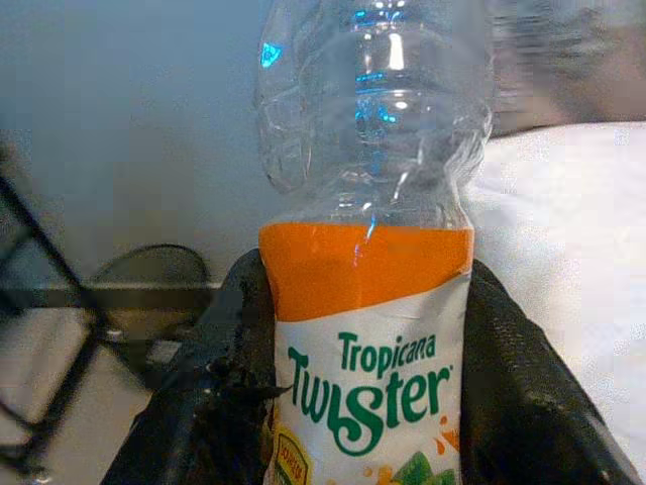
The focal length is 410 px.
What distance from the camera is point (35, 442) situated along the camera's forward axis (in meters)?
0.81

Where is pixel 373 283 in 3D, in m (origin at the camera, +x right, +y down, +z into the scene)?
(0.008, 0.007, 0.063)

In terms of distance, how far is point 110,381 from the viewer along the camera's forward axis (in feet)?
2.91

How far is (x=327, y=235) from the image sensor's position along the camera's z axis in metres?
0.06

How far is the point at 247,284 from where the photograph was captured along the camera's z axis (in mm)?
76

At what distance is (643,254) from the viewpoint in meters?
0.32

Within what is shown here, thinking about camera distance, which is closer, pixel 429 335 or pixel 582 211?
pixel 429 335

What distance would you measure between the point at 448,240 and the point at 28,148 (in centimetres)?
96.2

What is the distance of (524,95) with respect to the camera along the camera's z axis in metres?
0.46

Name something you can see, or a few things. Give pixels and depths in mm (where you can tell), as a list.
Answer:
- clear glossy plastic bottle [374, 152]
- smooth orange-and-white label [367, 344]: 63 mm

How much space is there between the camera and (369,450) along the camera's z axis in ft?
0.20

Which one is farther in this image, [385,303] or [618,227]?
[618,227]

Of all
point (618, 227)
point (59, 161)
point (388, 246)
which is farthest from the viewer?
point (59, 161)

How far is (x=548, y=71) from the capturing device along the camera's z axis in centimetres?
45.3

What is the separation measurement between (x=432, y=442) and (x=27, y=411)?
1.05 m

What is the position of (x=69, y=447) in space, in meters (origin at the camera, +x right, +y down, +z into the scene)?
(-0.513, 0.421, 0.821)

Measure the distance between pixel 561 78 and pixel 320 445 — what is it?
0.52 meters
